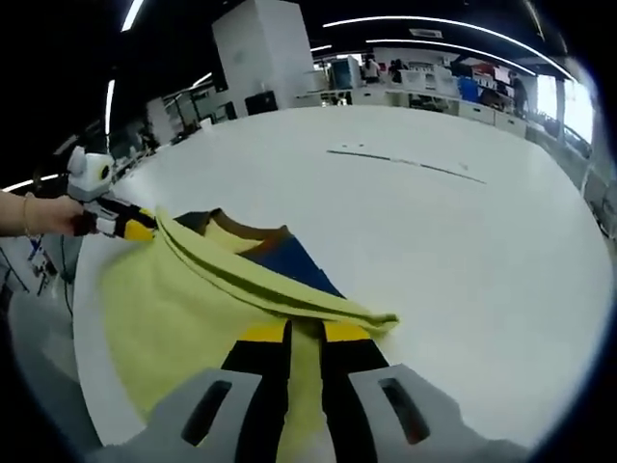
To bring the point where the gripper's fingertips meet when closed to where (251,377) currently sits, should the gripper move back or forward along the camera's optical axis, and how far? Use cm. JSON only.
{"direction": "back", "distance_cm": 7.1}

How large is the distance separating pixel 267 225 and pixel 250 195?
0.284ft

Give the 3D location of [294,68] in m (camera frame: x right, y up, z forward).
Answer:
(-0.150, 2.380, 2.256)

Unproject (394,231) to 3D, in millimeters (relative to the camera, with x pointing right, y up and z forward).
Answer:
(87, 1, 185)

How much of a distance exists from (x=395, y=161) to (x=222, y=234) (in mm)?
279

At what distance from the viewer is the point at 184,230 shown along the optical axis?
226mm

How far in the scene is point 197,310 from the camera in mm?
146

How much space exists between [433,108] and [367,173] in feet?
14.912

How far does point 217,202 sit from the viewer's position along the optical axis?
30.3cm

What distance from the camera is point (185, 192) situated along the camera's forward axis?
0.373 metres

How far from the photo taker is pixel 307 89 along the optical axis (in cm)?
210.9

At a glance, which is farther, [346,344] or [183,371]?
[183,371]

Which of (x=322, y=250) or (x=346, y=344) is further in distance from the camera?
(x=322, y=250)

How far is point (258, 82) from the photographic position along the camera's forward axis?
2254mm

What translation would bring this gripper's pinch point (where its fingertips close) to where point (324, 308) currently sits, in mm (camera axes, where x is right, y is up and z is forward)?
(1, 8, -6)

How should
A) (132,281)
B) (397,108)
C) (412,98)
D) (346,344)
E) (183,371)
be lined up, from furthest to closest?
(412,98)
(397,108)
(132,281)
(183,371)
(346,344)

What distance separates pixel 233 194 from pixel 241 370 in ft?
0.934

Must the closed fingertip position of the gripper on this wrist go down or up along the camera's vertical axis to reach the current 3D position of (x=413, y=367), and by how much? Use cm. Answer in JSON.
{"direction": "down", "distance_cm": 2.9}

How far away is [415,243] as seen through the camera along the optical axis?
16.8cm

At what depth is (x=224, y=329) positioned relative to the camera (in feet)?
0.431

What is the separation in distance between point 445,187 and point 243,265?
10.29 inches

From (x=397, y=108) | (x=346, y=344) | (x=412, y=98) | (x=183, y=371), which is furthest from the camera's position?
(x=412, y=98)

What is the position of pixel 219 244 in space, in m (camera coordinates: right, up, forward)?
(-0.093, -0.013, 0.209)

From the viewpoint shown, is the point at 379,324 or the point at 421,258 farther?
the point at 421,258

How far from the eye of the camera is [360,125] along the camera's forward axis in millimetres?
486

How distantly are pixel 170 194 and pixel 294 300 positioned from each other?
1.397 feet

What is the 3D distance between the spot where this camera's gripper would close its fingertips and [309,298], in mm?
14
